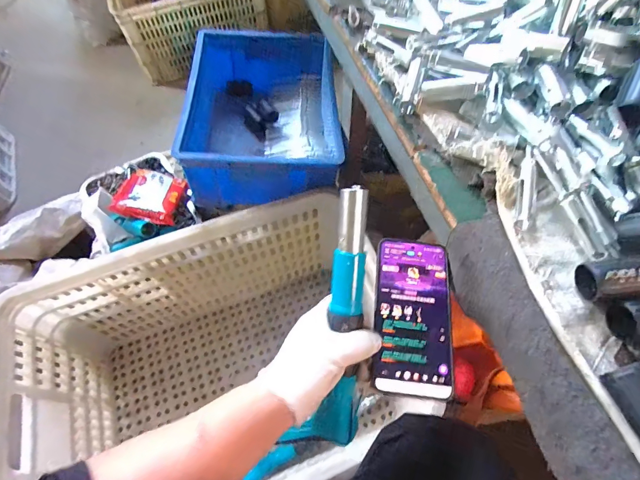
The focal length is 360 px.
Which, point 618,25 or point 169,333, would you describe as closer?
point 618,25

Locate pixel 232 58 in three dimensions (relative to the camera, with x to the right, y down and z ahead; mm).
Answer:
(-215, -446, 885)

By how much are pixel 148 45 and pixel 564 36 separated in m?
1.349

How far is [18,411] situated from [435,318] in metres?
0.672

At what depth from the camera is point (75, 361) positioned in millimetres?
777

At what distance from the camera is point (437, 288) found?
1.243 feet

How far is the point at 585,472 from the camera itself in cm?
26.3

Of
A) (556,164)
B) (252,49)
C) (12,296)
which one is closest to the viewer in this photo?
(556,164)

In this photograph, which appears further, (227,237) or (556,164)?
(227,237)

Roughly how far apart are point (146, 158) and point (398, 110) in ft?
1.995

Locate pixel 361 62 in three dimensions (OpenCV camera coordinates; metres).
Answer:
(0.059, -0.251, 0.509)

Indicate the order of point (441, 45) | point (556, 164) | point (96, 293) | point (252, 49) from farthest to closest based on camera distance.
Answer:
point (252, 49) → point (96, 293) → point (441, 45) → point (556, 164)

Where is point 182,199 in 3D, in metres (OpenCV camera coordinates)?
(-0.285, -0.083, 0.747)

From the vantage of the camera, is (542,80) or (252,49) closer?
(542,80)

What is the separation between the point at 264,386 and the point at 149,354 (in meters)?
0.723

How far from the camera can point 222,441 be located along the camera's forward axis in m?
0.292

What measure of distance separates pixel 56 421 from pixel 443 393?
70.8 cm

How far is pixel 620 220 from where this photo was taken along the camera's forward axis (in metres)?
0.335

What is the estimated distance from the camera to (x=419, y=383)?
336 millimetres

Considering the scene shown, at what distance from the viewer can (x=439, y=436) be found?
43.1cm

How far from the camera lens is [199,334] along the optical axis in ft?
3.035

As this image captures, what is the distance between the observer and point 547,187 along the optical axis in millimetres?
367

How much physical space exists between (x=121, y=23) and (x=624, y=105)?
142.6cm
